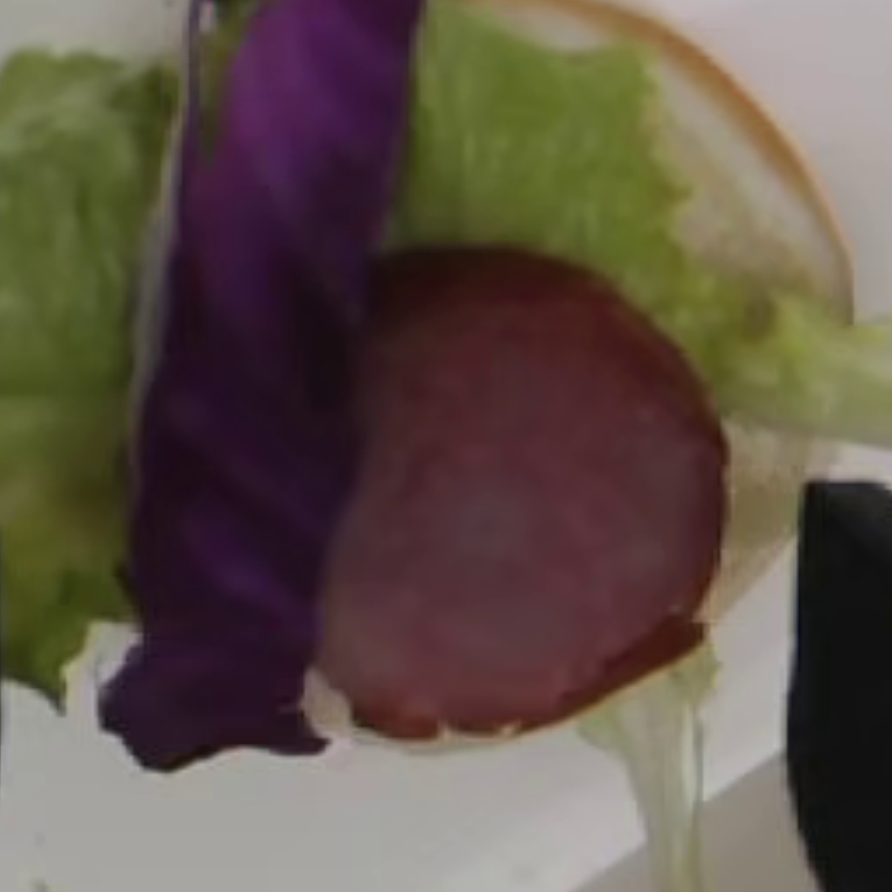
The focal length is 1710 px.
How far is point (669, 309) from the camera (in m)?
0.17
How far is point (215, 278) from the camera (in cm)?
15.8
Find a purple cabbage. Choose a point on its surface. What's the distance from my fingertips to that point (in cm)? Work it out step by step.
Where the fingertips would meet: pixel (398, 613), depth ≈ 12.1 cm
Purple cabbage: pixel (285, 176), depth ≈ 15.8 cm
Forward = object depth - fingertip depth = 15.8 - 12.1 = 3.7 cm
Right of the fingertips ≈ -1.0 cm
Down from the fingertips ≈ -3.2 cm
Straight-line distance = sqrt(forward^2 + right^2 + down^2) = sqrt(3.7^2 + (-1.0)^2 + (-3.2)^2) = 5.0 cm
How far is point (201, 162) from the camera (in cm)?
15.9
